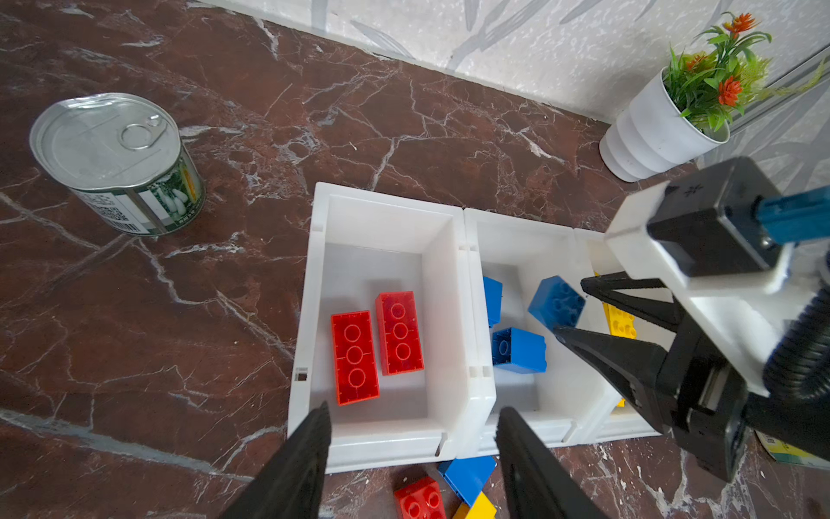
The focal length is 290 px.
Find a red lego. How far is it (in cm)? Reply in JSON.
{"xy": [355, 370], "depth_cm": 23.0}
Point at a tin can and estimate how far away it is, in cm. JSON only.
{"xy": [105, 141], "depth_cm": 19.4}
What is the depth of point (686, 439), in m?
0.153
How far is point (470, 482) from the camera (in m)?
0.235
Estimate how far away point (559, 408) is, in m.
0.269
